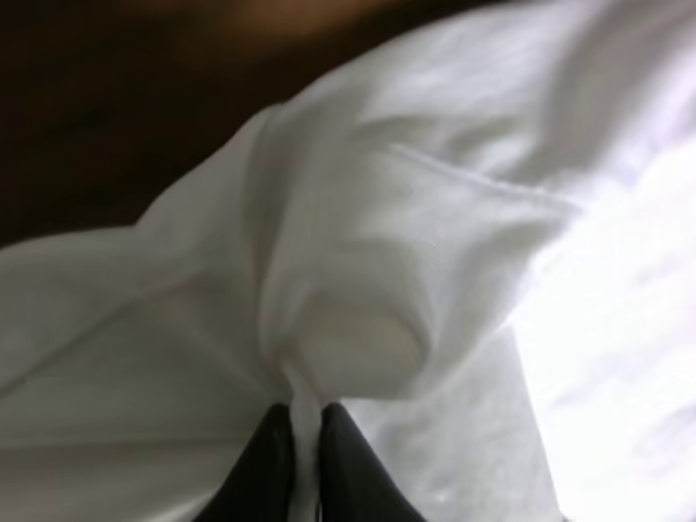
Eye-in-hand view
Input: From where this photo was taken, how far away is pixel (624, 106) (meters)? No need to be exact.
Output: Roughly 0.12 meters.
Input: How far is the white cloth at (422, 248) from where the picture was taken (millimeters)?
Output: Approximately 111 millimeters.
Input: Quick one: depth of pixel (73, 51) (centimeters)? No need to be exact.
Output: Looks like 9 centimeters.
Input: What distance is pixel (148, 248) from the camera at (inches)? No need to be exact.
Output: Around 4 inches.
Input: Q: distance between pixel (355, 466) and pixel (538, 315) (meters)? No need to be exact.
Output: Approximately 0.08 meters.
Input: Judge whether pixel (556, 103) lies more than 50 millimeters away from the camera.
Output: yes
